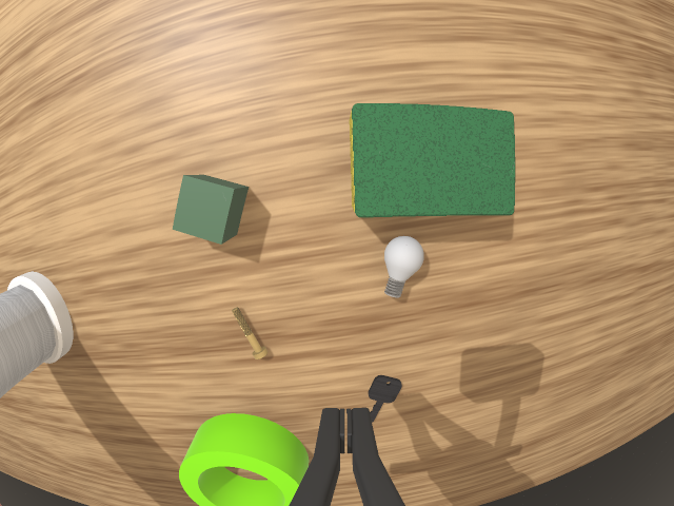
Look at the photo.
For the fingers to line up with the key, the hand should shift 3.1 cm right.
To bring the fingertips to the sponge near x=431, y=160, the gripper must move 4.7 cm right, 11.4 cm up and 6.4 cm forward.
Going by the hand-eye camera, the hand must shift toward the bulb up.
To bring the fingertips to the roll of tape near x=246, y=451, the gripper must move 7.4 cm left, 9.0 cm down and 5.6 cm forward.
